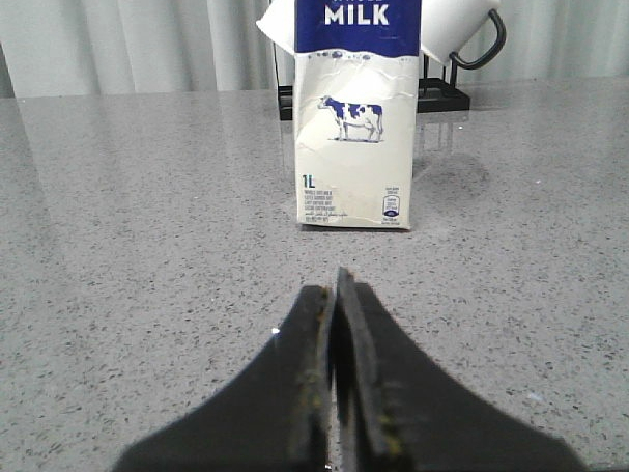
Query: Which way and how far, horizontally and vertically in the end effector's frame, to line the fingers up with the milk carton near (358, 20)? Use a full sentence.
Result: To line the gripper up with the milk carton near (358, 20) in its own frame, it should move 1.7 centimeters to the right and 6.7 centimeters up.
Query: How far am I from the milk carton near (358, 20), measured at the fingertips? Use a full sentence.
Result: Measured from the fingertips, the milk carton near (358, 20) is 21.1 centimeters away.
